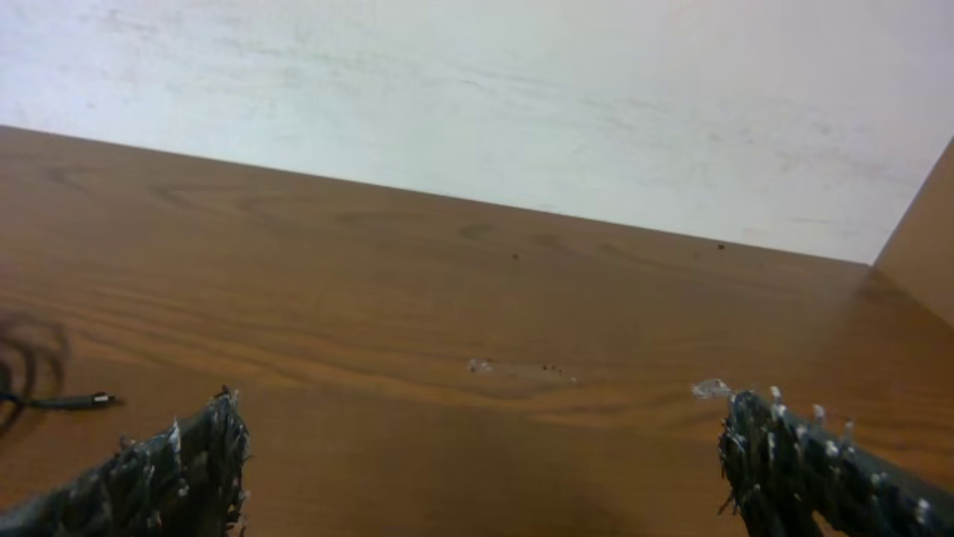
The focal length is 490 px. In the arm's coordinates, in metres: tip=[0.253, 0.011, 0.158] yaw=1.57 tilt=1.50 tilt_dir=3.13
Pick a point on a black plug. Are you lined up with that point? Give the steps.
Black plug: pixel (73, 402)
Where the gripper would land if lowered straight down: below the image
Gap right in the image ≈ -0.208 m
Gap up in the image ≈ 0.133 m
Image right, in the arm's axes = (cos(yaw), sin(yaw)) = (cos(1.57), sin(1.57)) = (0.001, 1.000)
Image up, in the arm's axes = (-sin(yaw), cos(yaw)) = (-1.000, 0.001)
Move = gap right × image right + gap up × image up = -0.208 × (0.001, 1.000) + 0.133 × (-1.000, 0.001) = (-0.133, -0.208) m
Goal = tip + move = (0.253, 0.011) + (-0.133, -0.208) = (0.120, -0.197) m
Distance to move = √((-0.133)² + (-0.208)²) = 0.247 m
Lined up (within 0.02 m)? 0.247 ≥ 0.02, so no
